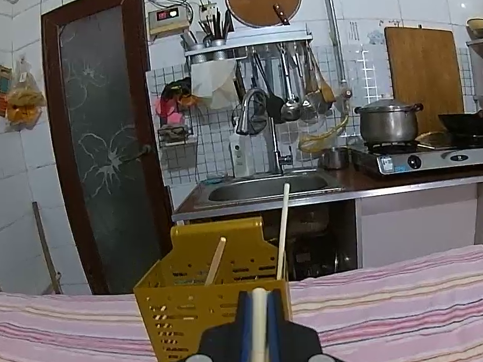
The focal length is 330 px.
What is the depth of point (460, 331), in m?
0.330
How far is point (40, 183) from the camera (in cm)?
164.8
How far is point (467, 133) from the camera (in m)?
1.197
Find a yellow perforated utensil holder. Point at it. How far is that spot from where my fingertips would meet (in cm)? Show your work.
Where the fingertips would meet: at (260, 304), depth: about 12.9 cm
Yellow perforated utensil holder: at (176, 302), depth: about 30.7 cm
Forward = object depth - fingertip depth = 30.7 - 12.9 = 17.8 cm
Right of the fingertips: about -7.9 cm
Down from the fingertips: about 5.0 cm
Distance = sqrt(forward^2 + right^2 + down^2) = sqrt(17.8^2 + (-7.9)^2 + 5.0^2) = 20.1 cm
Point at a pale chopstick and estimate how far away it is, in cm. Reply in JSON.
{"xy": [218, 254], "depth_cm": 28.9}
